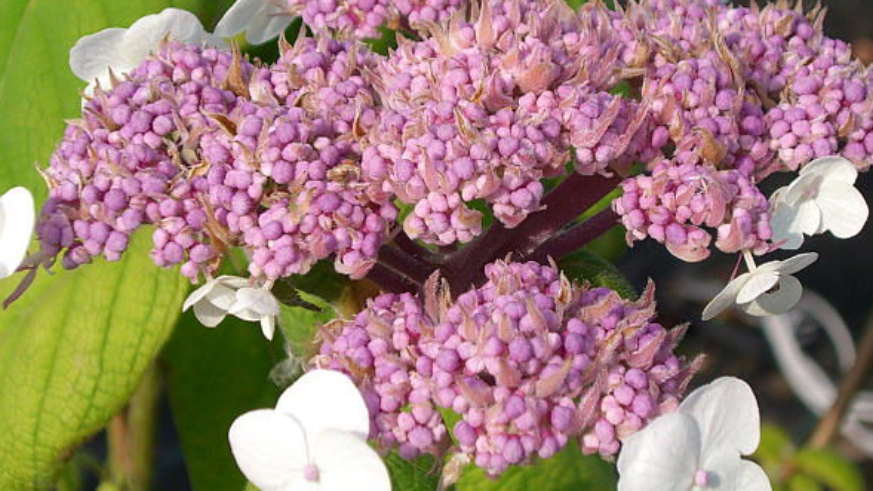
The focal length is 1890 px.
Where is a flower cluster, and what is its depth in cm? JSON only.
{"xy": [510, 365], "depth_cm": 31.0}
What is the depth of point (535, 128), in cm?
32.2
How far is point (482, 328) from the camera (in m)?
0.315
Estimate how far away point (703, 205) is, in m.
0.323
